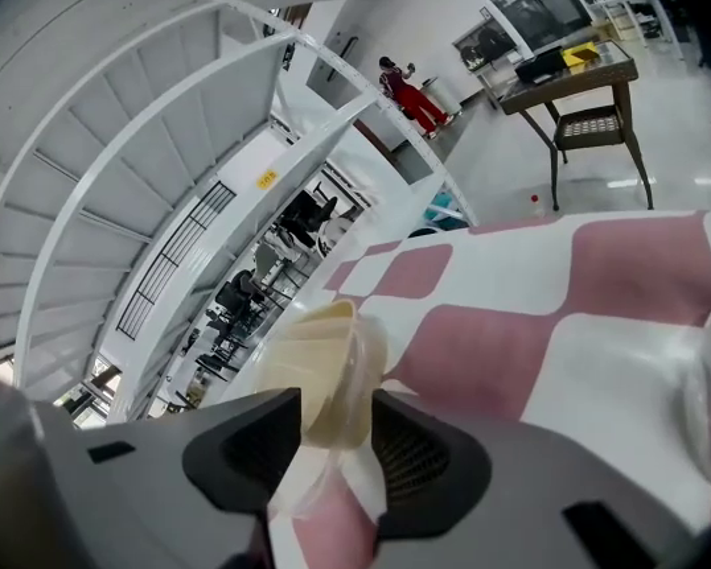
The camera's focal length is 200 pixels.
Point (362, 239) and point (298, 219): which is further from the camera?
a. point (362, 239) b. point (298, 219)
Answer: b
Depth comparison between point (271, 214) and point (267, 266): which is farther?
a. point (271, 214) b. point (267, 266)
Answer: b
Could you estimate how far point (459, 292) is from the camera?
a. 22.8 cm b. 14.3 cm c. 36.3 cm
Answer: b
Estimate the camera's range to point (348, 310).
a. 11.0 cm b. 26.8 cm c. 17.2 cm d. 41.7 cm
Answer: c
